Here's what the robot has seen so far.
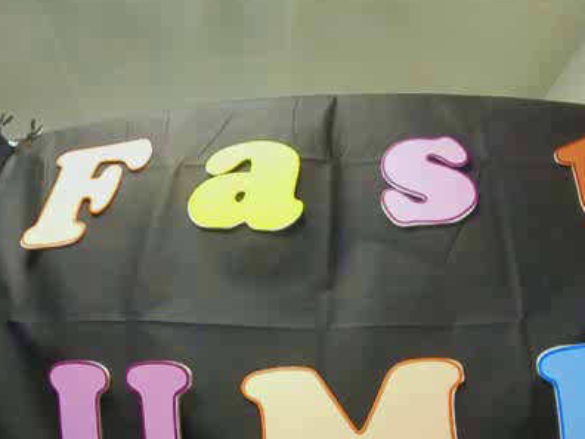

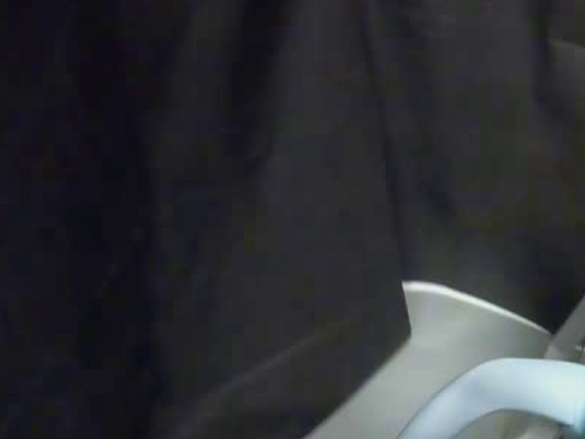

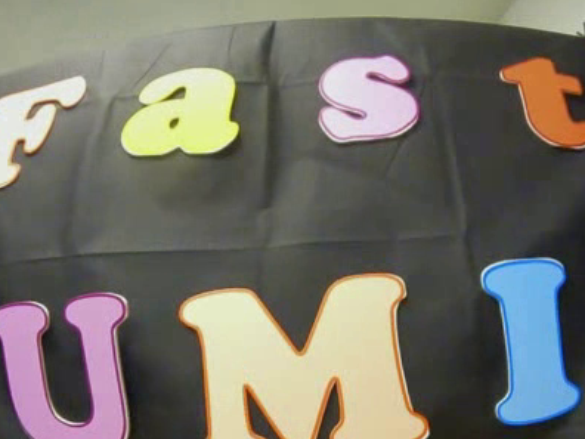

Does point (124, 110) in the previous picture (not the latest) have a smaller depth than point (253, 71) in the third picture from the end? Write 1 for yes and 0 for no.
1
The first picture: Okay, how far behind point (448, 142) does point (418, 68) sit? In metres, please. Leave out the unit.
1.58
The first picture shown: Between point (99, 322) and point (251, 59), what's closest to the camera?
point (99, 322)
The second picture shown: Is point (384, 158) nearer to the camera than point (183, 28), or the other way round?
point (183, 28)
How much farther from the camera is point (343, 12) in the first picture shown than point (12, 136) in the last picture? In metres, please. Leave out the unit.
1.33
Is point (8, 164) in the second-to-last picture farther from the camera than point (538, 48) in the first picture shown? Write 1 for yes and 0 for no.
0
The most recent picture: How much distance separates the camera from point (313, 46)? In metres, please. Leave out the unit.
0.95
